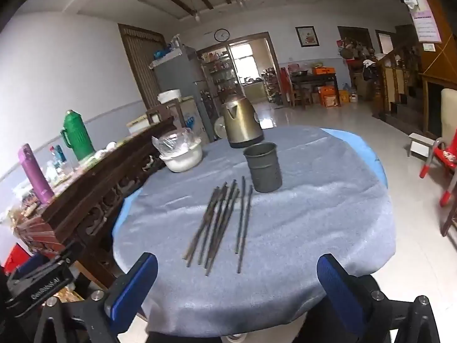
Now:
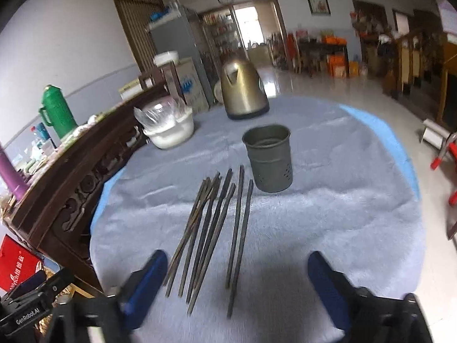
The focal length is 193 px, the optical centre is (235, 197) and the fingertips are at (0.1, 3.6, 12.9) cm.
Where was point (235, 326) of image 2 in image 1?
[244, 279]
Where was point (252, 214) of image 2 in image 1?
[253, 207]
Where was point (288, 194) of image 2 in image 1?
[279, 191]
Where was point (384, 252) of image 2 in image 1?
[355, 219]
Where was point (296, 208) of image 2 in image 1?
[285, 199]
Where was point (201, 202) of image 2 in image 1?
[213, 202]
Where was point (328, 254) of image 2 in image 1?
[310, 224]
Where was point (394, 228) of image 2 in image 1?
[362, 203]
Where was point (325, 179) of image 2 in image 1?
[307, 180]
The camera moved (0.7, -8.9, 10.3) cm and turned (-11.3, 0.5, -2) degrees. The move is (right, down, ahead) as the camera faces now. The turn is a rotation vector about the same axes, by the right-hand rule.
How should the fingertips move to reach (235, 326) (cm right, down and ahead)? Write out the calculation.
In image 1: (244, 279)
Lens distortion: too large to triangulate
Depth by eye ≈ 19.9 cm
Right of the camera ≈ 0.0 cm
Down from the camera ≈ 15.9 cm
From the fingertips = (right, down, depth) − fingertips = (0.0, 15.9, 19.9) − (0.1, 3.6, 12.9) = (-0.1, 12.3, 7.0) cm
Would the fingertips close on that exact spot? no
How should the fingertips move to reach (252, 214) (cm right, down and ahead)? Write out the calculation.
In image 1: (253, 207)
Lens distortion: small
With the camera's turn undone = (253, 207) rotated by (11.3, -0.5, 2) degrees = (252, 169)
Disparity in y = 169 − 214 = -45 px
Pixels from centre = 169 − 197 = -28 px
Depth = (focal length × move down − pixels from centre × move ahead) / disparity = (193 × (-8.9) − (-28) × 10.3) / (-45) = (-1717.7 − (-288.4)) / (-45) = -1429.3 / (-45) = 31.8 cm
Right of the camera = (x − centre x) × depth / focal length = (252 − 235) × 31.8 / 193 = 2.8 cm
Down from the camera = (y − centre y) × depth / focal length = (214 − 197) × 31.8 / 193 = 2.8 cm
From the fingertips = (right, down, depth) − fingertips = (2.8, 2.8, 31.8) − (0.1, 3.6, 12.9) = (2.7, -0.8, 18.9) cm
Would the fingertips close on that exact spot? no
